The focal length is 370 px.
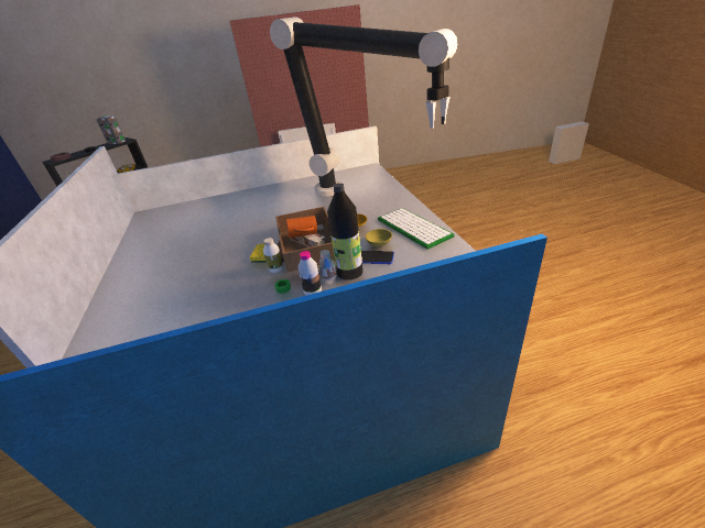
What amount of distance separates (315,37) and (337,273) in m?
0.908

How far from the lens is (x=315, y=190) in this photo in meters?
1.774

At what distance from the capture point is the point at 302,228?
1.332 m

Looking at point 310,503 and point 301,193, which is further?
point 301,193

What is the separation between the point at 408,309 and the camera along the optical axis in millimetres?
916

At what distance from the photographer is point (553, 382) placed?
5.581 ft

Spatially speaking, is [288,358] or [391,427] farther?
[391,427]

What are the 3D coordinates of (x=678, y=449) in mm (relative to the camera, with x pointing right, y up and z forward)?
(1253, -714, 1407)

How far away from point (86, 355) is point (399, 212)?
1130 millimetres

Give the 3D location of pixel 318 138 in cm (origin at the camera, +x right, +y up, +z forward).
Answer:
(-15.0, 56.2, 163.0)

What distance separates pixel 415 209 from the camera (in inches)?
61.06

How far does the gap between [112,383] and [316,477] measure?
2.426 ft

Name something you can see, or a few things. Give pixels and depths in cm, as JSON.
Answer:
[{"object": "bottle", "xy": [308, 274], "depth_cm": 109.4}, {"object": "keyboard", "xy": [415, 228], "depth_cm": 138.9}, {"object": "bowl", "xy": [378, 237], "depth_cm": 137.9}]

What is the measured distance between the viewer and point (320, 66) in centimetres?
261.8

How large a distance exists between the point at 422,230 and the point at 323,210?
0.412 m

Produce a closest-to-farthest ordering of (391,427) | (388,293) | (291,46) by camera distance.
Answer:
1. (388,293)
2. (391,427)
3. (291,46)

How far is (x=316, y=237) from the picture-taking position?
1.357 metres

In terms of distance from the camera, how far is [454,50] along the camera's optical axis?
125.3cm
